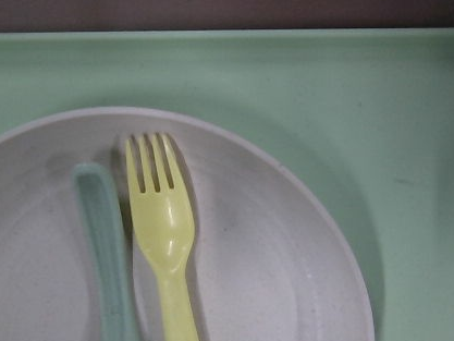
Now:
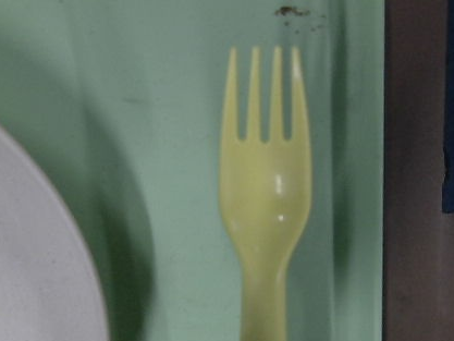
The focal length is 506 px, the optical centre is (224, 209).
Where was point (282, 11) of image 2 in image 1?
out of view
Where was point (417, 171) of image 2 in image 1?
out of view
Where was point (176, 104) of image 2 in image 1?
[435, 186]
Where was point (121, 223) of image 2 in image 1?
[379, 278]
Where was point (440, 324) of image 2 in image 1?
out of view
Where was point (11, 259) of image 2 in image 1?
[293, 302]
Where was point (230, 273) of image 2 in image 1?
out of view
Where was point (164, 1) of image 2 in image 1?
[435, 109]
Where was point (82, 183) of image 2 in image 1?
[352, 244]
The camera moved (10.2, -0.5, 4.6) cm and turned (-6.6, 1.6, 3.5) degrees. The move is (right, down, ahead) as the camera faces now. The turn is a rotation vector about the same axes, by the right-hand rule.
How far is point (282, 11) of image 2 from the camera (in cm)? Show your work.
In image 1: out of view, so can't triangulate
Estimated depth ≈ 17.1 cm
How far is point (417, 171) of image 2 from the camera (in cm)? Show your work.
In image 1: out of view, so can't triangulate
Estimated depth ≈ 18.9 cm
